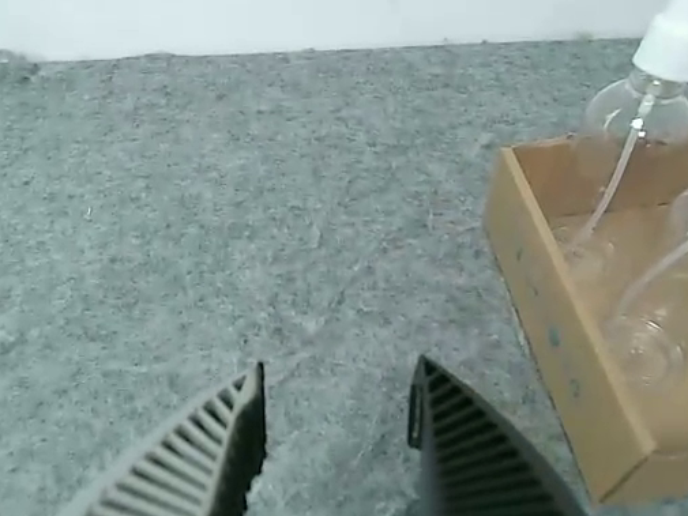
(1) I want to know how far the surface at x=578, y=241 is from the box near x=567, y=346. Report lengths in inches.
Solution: I'd say 3.6 in.
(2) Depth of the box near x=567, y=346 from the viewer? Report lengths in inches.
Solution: About 10.6 in from the camera.
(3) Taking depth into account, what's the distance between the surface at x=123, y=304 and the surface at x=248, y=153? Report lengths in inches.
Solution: It's about 5.2 in.
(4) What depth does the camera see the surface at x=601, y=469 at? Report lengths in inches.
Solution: I'd estimate 9.8 in.
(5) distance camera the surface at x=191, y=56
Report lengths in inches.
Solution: Maybe 18.0 in.
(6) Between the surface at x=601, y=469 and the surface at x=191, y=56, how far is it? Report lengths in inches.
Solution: 15.0 in or so.
